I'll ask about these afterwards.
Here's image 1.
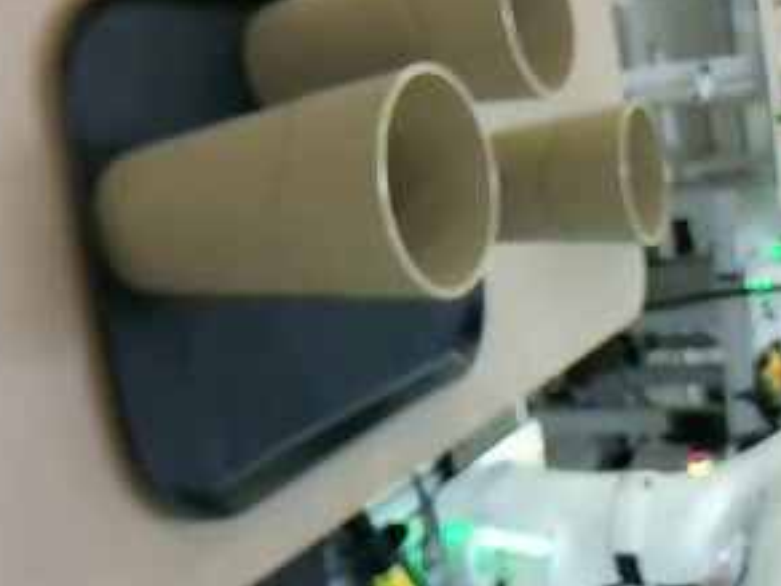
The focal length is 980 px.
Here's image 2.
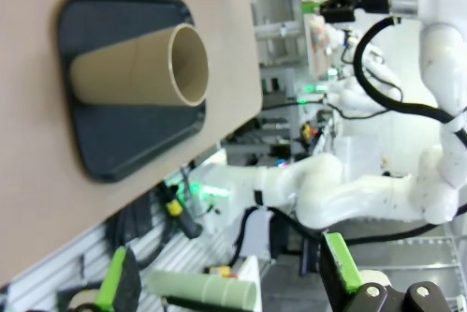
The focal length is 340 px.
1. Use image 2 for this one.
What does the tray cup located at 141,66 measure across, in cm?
7.4 centimeters.
